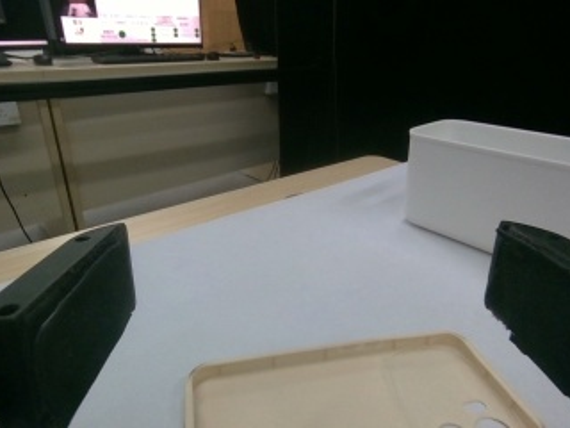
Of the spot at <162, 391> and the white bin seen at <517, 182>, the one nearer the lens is the spot at <162, 391>.
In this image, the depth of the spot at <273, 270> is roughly 32.2 cm.
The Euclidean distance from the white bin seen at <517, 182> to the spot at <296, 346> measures 21.7 cm.
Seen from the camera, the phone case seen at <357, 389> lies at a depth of 21.5 cm.
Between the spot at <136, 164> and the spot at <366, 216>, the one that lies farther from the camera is the spot at <136, 164>.
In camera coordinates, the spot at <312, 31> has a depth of 128.4 cm.
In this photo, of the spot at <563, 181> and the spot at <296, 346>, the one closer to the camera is the spot at <296, 346>.
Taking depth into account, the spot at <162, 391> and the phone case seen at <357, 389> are 10.7 cm apart.
